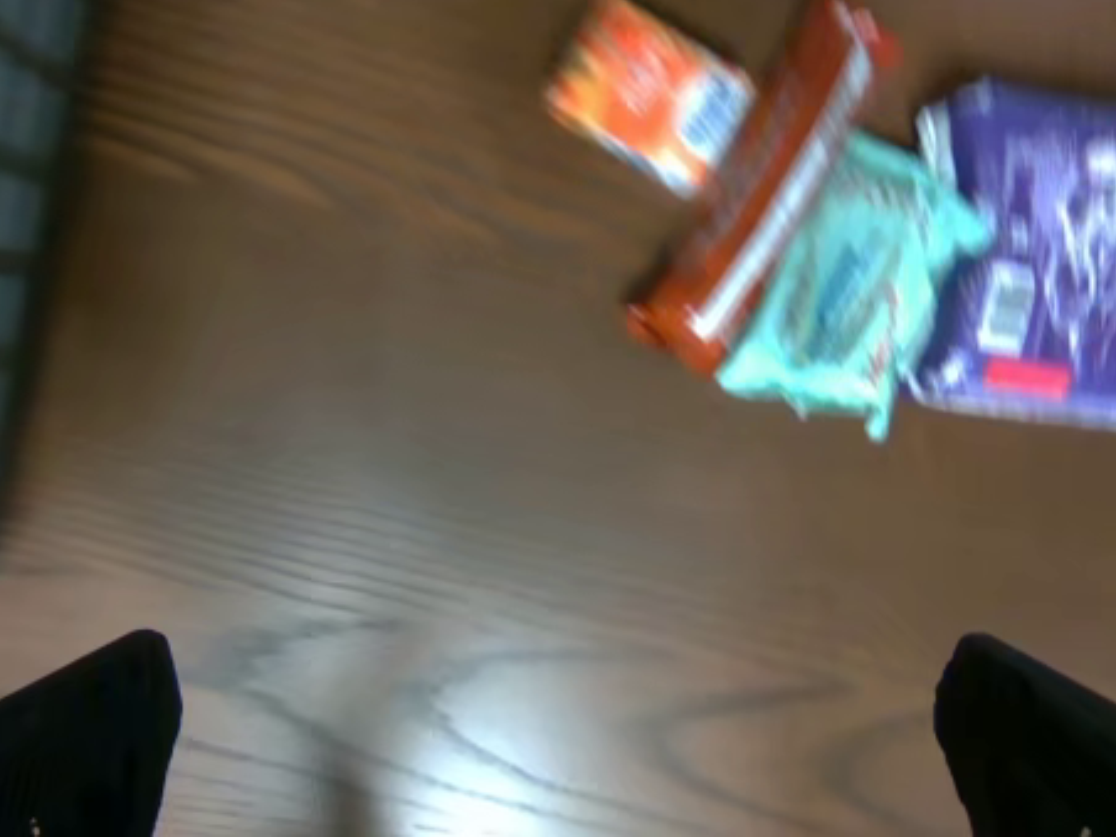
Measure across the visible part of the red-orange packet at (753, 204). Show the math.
Real span ≈ 17.6 cm
Endpoints: (667, 346), (870, 13)
Span in the image = √((870 − 667)² + (346 − 13)²) = 390 px
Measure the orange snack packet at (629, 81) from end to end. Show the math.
Real span ≈ 7.8 cm
Endpoints: (571, 46), (729, 142)
Span in the image = √((729 − 571)² + (142 − 46)²) = 185 px
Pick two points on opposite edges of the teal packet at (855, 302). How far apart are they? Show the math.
Real span ≈ 11.7 cm
Endpoints: (798, 410), (927, 171)
Span in the image = √((927 − 798)² + (410 − 171)²) = 272 px
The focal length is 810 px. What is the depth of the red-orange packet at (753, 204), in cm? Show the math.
Depth = focal length × real span ÷ span in the image = 810 × 17.6 ÷ 390 = 36.6 cm
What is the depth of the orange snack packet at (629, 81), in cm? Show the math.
Depth = focal length × real span ÷ span in the image = 810 × 7.8 ÷ 185 = 34.2 cm
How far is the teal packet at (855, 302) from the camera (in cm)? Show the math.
Depth = focal length × real span ÷ span in the image = 810 × 11.7 ÷ 272 = 34.8 cm
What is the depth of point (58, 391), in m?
0.357
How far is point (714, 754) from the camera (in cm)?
39.6
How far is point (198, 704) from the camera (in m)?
0.374
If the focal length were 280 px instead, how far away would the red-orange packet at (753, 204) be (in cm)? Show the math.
Depth = focal length × real span ÷ span in the image = 280 × 17.6 ÷ 390 = 12.6 cm
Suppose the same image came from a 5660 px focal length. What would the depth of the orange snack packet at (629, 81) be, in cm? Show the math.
Depth = focal length × real span ÷ span in the image = 5660 × 7.8 ÷ 185 = 238.6 cm
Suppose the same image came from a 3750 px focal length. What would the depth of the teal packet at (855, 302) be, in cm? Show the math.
Depth = focal length × real span ÷ span in the image = 3750 × 11.7 ÷ 272 = 161.3 cm
